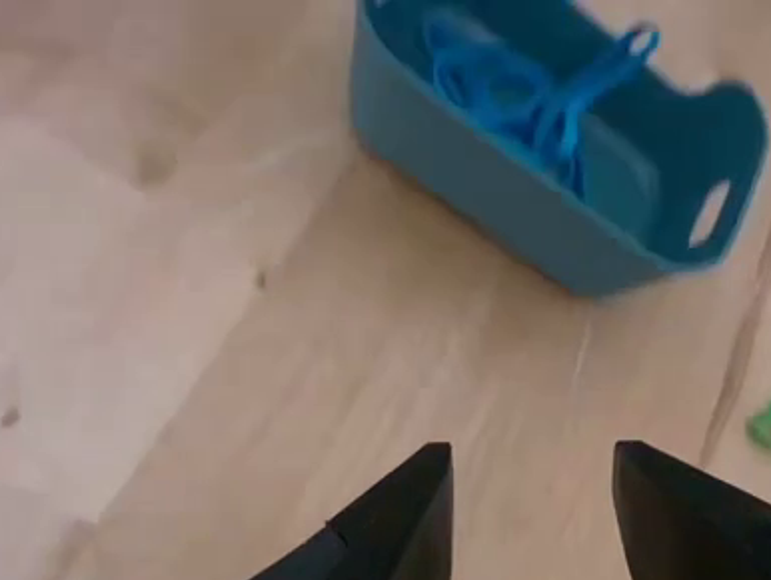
[request] Find the left/right offset of the blue basket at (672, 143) relative to the tips of the gripper. I need it in centimeters. A rough figure will do.
[reply] Right 8 centimetres.
[request] If we only count the gripper's forward direction, how far is the blue basket from the fingertips in centimeters? A rough figure will do.
[reply] 21 centimetres.
